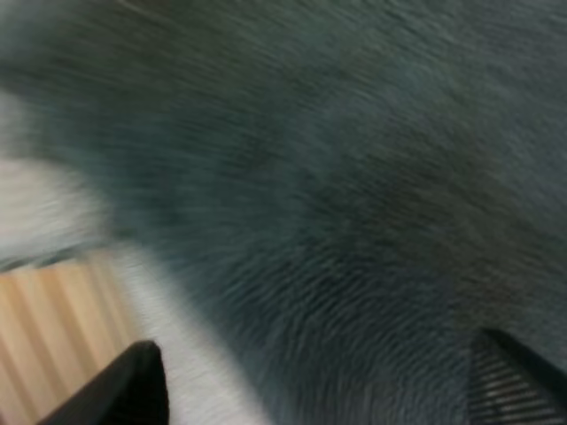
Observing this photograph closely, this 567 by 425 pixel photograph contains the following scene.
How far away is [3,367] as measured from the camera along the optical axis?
0.265 metres

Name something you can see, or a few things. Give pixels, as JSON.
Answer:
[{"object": "wooden table", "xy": [44, 336]}]
